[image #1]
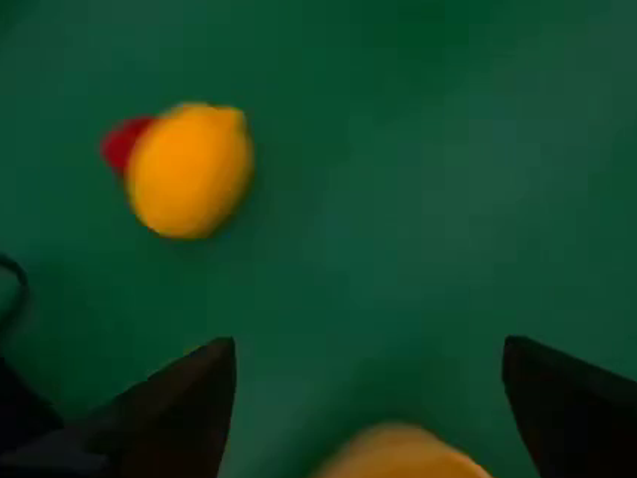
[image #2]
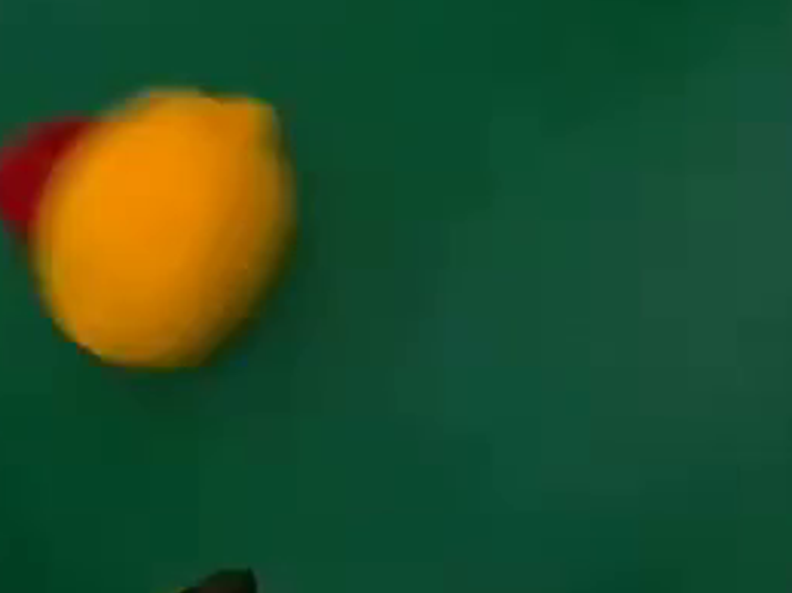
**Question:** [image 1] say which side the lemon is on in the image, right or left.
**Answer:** Left.

